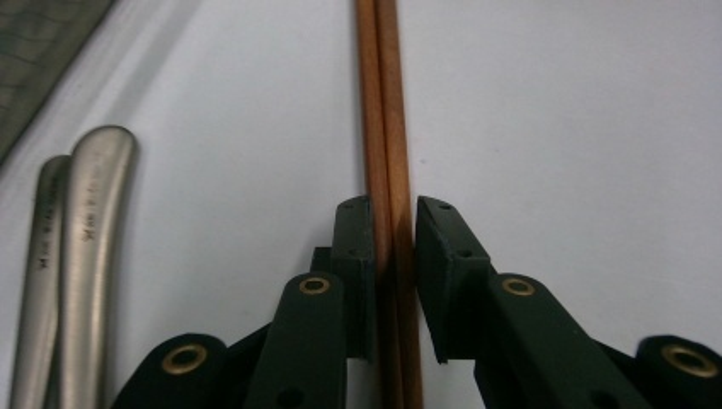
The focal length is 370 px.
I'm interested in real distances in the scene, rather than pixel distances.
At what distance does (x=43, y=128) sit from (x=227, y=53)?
0.220 ft

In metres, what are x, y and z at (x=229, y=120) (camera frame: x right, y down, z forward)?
(-0.046, -0.029, 0.128)

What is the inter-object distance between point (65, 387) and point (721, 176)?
0.207 m

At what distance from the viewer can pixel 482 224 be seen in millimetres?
117

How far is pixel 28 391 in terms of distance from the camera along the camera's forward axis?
0.092 meters

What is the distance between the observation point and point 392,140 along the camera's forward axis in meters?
0.115

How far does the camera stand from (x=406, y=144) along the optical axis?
11.8cm

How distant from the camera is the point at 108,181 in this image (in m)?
0.113

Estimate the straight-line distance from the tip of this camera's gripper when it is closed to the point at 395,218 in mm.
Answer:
17

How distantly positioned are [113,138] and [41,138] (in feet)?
0.094

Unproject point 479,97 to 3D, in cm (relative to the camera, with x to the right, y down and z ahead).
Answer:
(4.3, -3.9, 13.4)

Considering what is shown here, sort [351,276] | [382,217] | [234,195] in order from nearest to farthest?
[351,276] → [382,217] → [234,195]

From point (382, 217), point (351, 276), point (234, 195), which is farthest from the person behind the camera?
point (234, 195)

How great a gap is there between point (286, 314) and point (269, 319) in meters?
0.049

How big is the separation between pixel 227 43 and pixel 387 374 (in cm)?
12.8

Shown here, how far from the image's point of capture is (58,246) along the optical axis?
0.106m

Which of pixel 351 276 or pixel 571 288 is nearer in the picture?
pixel 351 276

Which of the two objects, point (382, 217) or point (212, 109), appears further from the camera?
point (212, 109)

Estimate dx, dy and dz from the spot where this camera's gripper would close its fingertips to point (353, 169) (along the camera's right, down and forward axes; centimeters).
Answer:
(-1.2, -1.9, 0.5)

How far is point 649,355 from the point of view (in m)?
0.053

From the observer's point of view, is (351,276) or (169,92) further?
(169,92)

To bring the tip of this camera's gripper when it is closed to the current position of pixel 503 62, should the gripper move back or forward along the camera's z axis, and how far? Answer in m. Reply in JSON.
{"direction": "forward", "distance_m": 0.027}

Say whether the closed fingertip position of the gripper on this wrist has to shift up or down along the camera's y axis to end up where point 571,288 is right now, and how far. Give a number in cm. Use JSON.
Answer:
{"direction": "down", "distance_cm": 1.8}

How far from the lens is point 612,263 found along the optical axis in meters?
0.113

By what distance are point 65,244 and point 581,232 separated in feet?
0.508

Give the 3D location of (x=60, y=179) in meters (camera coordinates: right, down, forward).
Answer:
(-0.093, -0.008, 0.113)

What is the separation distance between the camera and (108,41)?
13.9cm
